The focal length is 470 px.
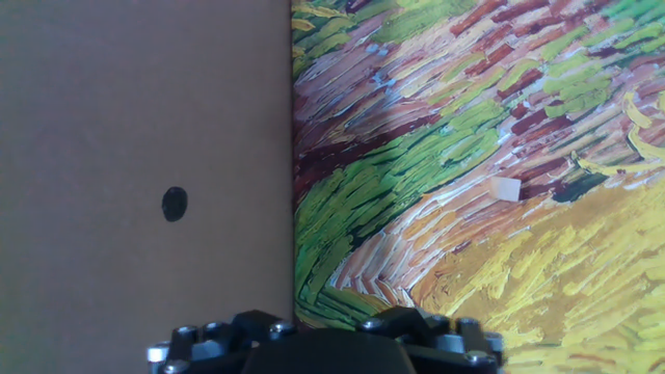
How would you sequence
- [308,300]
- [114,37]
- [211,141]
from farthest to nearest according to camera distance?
1. [308,300]
2. [211,141]
3. [114,37]

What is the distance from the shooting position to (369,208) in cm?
42.5

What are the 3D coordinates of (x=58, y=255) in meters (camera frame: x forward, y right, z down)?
(0.225, -0.132, 0.035)

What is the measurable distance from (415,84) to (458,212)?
12.3 centimetres

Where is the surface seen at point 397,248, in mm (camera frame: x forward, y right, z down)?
(426, 56, 60)

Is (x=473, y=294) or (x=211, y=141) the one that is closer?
(x=211, y=141)

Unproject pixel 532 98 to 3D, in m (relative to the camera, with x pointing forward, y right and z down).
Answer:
(0.428, 0.179, -0.076)

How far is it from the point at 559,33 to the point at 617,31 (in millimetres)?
54

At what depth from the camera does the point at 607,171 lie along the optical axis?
0.428 m

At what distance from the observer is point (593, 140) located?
0.428m

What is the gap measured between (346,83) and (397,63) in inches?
1.96

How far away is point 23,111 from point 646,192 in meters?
0.477

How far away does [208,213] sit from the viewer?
1.052ft

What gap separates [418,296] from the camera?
426mm

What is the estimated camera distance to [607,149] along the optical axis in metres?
0.428

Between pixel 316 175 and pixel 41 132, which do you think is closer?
pixel 41 132

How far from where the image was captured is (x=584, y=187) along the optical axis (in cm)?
42.7

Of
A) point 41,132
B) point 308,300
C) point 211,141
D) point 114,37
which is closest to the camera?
point 41,132

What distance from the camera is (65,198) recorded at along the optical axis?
9.02 inches

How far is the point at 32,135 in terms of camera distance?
0.215 m

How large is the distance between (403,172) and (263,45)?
0.165 metres

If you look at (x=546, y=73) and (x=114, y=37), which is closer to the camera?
(x=114, y=37)

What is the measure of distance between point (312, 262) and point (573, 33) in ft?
1.031
